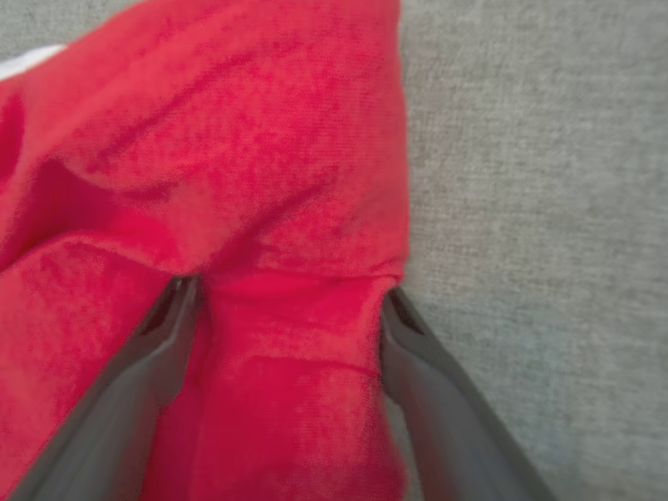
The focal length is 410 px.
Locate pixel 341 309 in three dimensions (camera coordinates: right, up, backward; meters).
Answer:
(0.001, -0.013, -0.093)

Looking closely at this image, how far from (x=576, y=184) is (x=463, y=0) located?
4.9cm

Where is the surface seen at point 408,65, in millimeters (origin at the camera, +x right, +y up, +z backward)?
(17, 43, -100)

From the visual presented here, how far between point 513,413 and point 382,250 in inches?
1.72

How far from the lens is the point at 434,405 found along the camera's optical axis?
7.3 cm

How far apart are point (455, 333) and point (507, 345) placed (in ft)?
0.034

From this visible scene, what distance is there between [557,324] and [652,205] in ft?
0.098

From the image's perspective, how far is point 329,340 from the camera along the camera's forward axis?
92 mm

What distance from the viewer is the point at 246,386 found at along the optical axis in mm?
93

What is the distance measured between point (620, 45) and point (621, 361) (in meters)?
0.065

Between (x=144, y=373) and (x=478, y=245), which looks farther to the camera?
(x=478, y=245)

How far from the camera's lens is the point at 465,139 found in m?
0.097

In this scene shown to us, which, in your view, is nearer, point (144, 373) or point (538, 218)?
point (144, 373)

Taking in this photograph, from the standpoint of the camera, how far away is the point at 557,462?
3.62 inches

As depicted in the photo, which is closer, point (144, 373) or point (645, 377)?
point (144, 373)

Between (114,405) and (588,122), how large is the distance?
107mm

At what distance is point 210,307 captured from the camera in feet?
0.318

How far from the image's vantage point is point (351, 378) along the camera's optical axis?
0.299 ft

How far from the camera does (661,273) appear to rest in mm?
90

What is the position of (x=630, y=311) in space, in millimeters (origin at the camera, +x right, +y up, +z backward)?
(58, -12, -91)

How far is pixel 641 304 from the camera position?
0.297 feet
